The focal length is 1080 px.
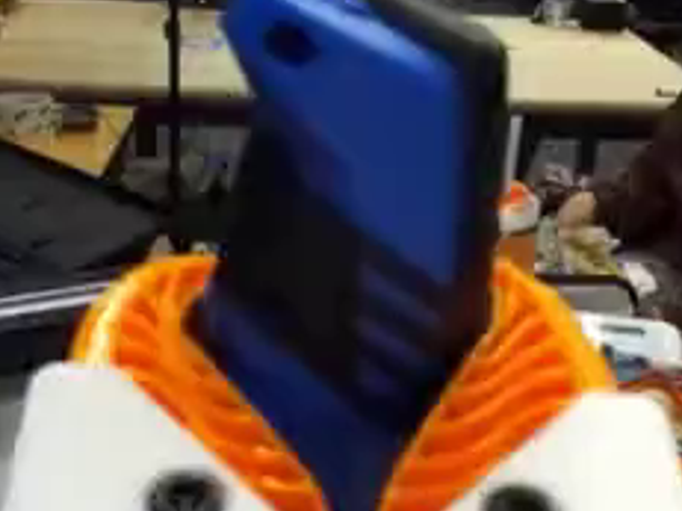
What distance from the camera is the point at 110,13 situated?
9.454ft

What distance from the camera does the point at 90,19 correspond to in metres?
2.794

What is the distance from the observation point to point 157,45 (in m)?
2.558

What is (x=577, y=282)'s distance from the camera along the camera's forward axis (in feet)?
3.724

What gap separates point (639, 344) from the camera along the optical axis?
3.151 feet
